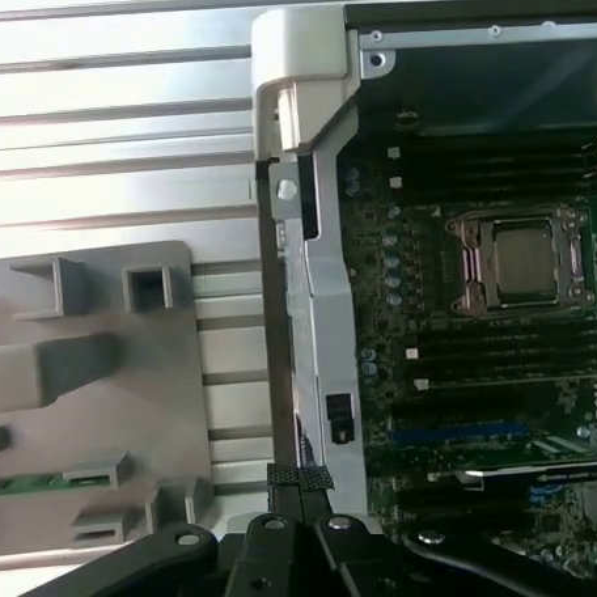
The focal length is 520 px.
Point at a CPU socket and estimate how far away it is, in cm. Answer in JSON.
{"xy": [521, 253], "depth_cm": 35.5}
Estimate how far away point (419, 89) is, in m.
0.284
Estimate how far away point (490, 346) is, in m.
0.356
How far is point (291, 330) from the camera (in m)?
0.332
